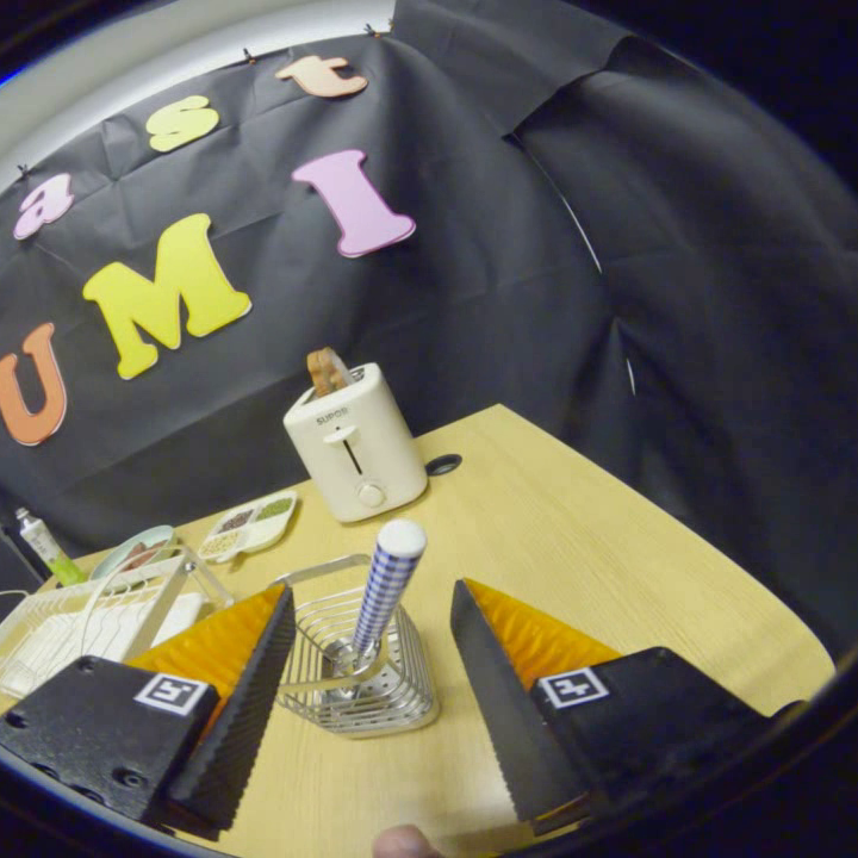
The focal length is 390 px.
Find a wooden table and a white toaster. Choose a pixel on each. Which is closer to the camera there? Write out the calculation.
Wooden table: at (611, 561), depth ~ 20.9 cm
White toaster: at (353, 442), depth ~ 39.2 cm
Comparison: 20.9 < 39.2
Closer: wooden table
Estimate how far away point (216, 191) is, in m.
0.588
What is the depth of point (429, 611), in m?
0.251
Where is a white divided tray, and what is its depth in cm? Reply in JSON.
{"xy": [248, 527], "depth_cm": 51.5}
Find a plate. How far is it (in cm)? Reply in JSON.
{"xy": [136, 553], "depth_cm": 59.0}
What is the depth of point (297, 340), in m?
0.681
